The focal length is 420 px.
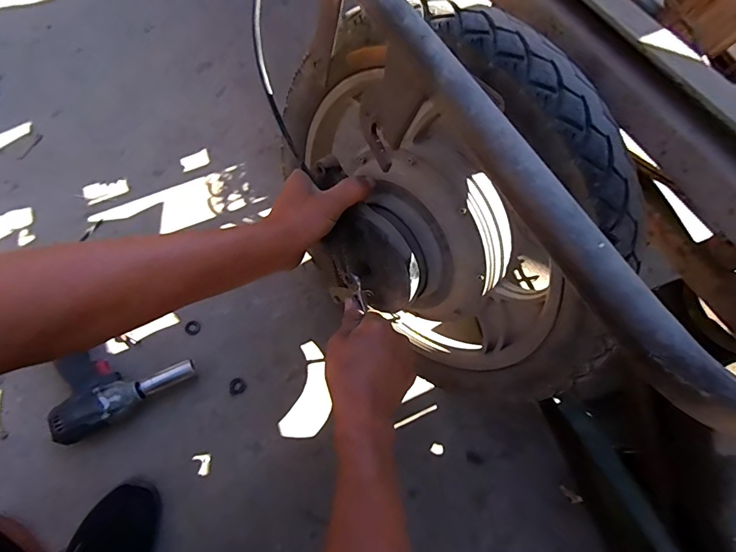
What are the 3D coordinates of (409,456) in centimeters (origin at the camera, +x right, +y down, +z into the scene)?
(5.9, 26.2, 59.3)

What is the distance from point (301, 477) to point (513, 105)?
522 millimetres

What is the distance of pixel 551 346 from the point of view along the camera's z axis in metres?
0.40

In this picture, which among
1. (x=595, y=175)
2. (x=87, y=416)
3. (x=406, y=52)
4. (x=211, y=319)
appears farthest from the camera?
(x=211, y=319)

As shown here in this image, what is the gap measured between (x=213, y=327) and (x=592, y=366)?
0.52 m

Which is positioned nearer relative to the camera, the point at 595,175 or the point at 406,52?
the point at 406,52

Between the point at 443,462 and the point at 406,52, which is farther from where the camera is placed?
the point at 443,462

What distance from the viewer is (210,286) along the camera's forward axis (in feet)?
1.17

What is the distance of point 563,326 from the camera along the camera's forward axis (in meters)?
0.38

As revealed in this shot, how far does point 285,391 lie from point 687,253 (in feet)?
1.65

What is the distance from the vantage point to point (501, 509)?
0.56 m

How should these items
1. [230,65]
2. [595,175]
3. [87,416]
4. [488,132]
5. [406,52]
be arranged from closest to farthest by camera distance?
[488,132], [406,52], [595,175], [87,416], [230,65]

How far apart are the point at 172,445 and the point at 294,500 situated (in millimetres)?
190

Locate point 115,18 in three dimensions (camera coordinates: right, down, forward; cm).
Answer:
(-51.8, -52.6, 85.1)

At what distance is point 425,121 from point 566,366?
0.861 ft

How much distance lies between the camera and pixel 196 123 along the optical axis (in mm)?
771

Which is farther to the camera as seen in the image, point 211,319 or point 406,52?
point 211,319

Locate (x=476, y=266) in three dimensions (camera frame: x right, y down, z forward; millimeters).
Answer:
(105, -8, 416)

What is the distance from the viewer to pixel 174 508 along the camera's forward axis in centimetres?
53.5

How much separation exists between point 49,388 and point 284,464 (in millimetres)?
364

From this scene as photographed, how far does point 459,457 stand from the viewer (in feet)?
1.95

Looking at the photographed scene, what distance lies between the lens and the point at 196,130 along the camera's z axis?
2.516 feet

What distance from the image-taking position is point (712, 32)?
0.55m
